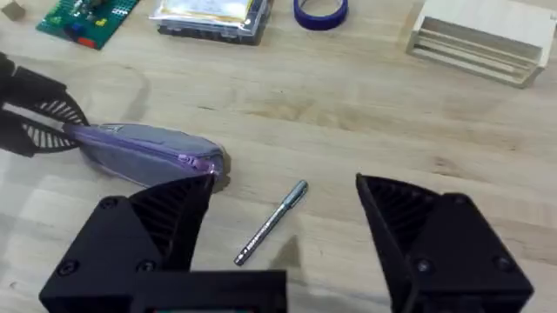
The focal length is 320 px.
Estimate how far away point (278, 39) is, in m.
0.56
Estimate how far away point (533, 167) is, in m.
0.43
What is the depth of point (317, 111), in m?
0.50
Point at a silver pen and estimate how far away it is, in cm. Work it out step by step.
Position in the image: (271, 221)
Edge pixels: (236, 264), (307, 182)
Size in the image = √((307 - 236)² + (264 - 182)²) = 108 px
Actual size ≈ 14.2 cm
Distance from the camera = focal length × actual size / size in the image = 320 × 14.2 / 108 = 42.1 cm
